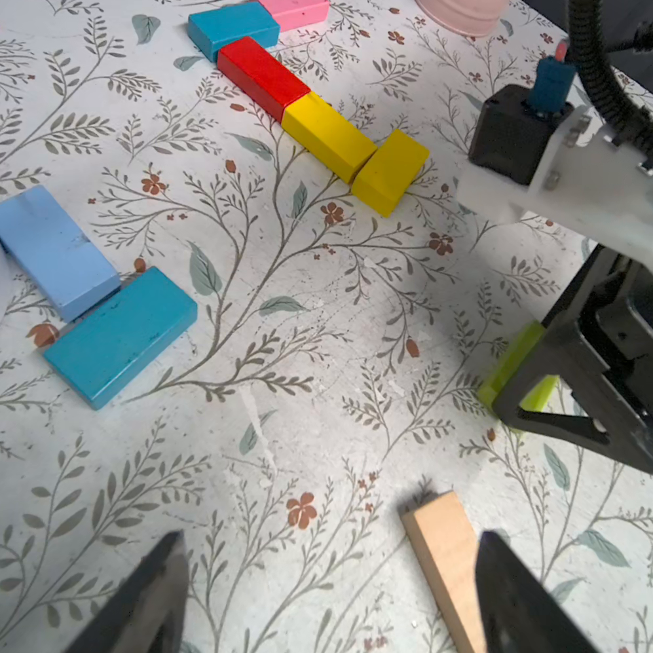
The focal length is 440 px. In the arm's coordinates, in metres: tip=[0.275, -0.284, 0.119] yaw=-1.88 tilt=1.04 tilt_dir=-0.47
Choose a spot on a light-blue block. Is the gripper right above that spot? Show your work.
Light-blue block: at (44, 238)
Going straight down, the gripper lands at: (263, 572)
Offset right in the picture ≈ -0.114 m
Offset up in the picture ≈ 0.123 m
Picture right, in the arm's axes = (cos(yaw), sin(yaw)) = (cos(-1.88), sin(-1.88)) = (-0.304, -0.953)
Picture up, in the arm's axes = (-sin(yaw), cos(yaw)) = (0.953, -0.304)
Move = offset right × picture right + offset up × picture up = -0.114 × (-0.304, -0.953) + 0.123 × (0.953, -0.304) = (0.152, 0.071) m
Target = tip + move = (0.275, -0.284) + (0.152, 0.071) = (0.427, -0.213) m
Length of the move = √(0.152² + 0.071²) = 0.168 m
Lined up (within 0.02 m)? 0.168 ≥ 0.02, so no
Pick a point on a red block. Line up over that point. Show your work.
Red block: at (262, 78)
Going straight down, the gripper lands at: (263, 572)
Offset right in the picture ≈ -0.026 m
Offset up in the picture ≈ 0.268 m
Picture right, in the arm's axes = (cos(yaw), sin(yaw)) = (cos(-1.88), sin(-1.88)) = (-0.304, -0.953)
Picture up, in the arm's axes = (-sin(yaw), cos(yaw)) = (0.953, -0.304)
Move = offset right × picture right + offset up × picture up = -0.026 × (-0.304, -0.953) + 0.268 × (0.953, -0.304) = (0.263, -0.057) m
Target = tip + move = (0.275, -0.284) + (0.263, -0.057) = (0.538, -0.341) m
Length of the move = √(0.263² + (-0.057)²) = 0.269 m
Lined up before the move (within 0.02 m)? 0.269 ≥ 0.02, so no
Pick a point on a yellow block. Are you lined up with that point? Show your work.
Yellow block: at (315, 124)
Going straight down, the gripper lands at: (263, 572)
Offset right in the picture ≈ 0.012 m
Offset up in the picture ≈ 0.240 m
Picture right, in the arm's axes = (cos(yaw), sin(yaw)) = (cos(-1.88), sin(-1.88)) = (-0.304, -0.953)
Picture up, in the arm's axes = (-sin(yaw), cos(yaw)) = (0.953, -0.304)
Move = offset right × picture right + offset up × picture up = 0.012 × (-0.304, -0.953) + 0.240 × (0.953, -0.304) = (0.225, -0.084) m
Target = tip + move = (0.275, -0.284) + (0.225, -0.084) = (0.500, -0.368) m
Length of the move = √(0.225² + (-0.084)²) = 0.240 m
Lined up (within 0.02 m)? 0.240 ≥ 0.02, so no
